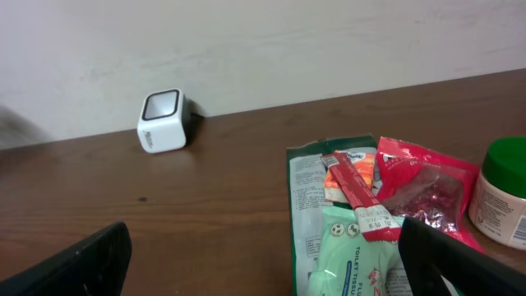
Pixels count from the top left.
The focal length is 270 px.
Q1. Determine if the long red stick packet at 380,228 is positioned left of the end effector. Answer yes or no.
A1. no

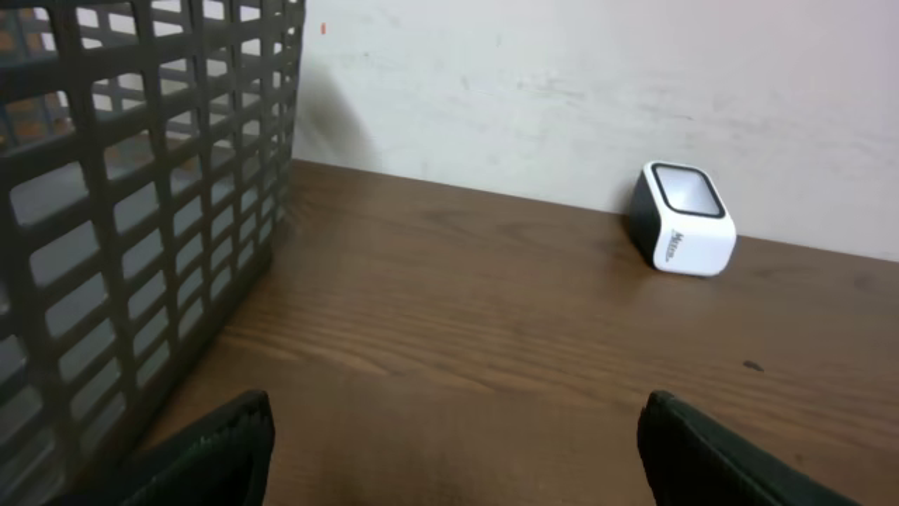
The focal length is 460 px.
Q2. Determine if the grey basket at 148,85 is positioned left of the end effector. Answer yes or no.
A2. yes

